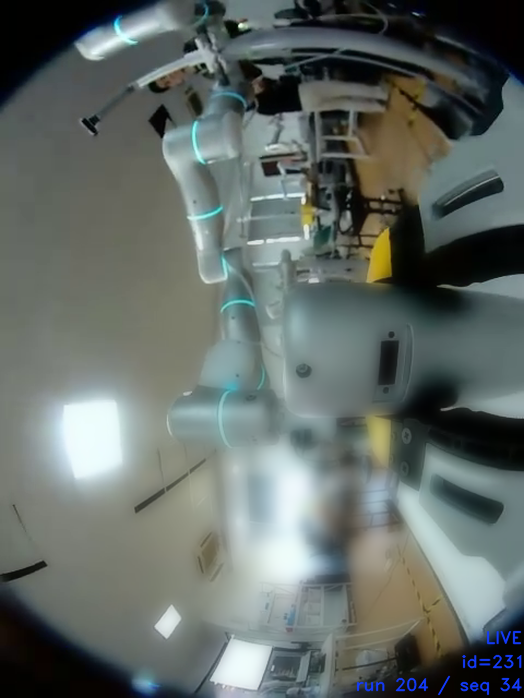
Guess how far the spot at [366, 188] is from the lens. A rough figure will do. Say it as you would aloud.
two hundred sixty-six centimetres
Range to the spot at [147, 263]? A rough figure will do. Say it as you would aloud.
two hundred eighteen centimetres
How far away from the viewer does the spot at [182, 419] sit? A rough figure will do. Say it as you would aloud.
thirty-six centimetres
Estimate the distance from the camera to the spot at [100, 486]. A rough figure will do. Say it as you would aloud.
one hundred twenty-six centimetres
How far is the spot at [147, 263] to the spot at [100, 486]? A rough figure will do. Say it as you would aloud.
two hundred twenty-eight centimetres
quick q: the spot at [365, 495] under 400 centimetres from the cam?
yep
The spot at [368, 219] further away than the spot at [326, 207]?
yep
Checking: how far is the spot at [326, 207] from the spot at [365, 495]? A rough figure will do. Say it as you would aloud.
three hundred ninety-two centimetres
